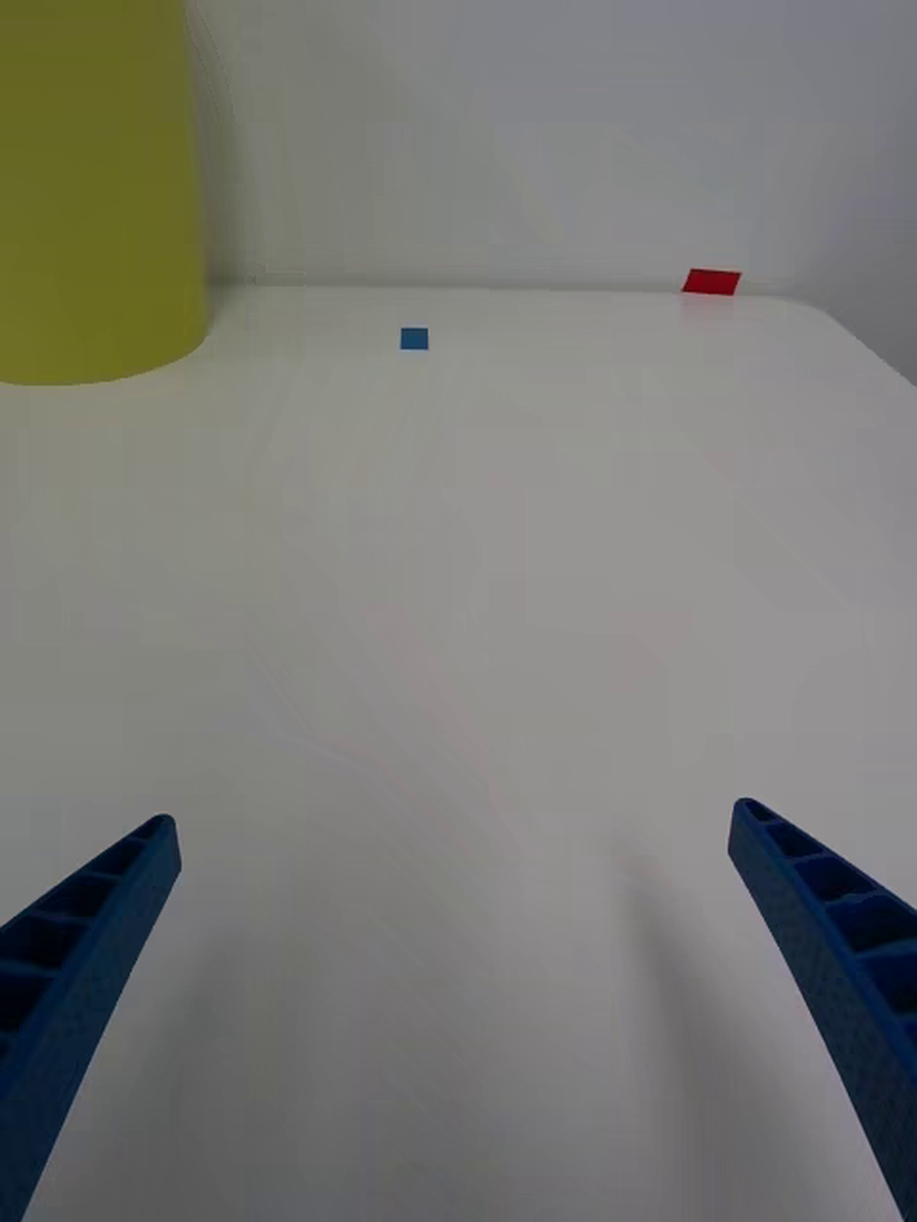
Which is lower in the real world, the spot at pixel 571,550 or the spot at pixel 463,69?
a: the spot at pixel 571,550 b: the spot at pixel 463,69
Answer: a
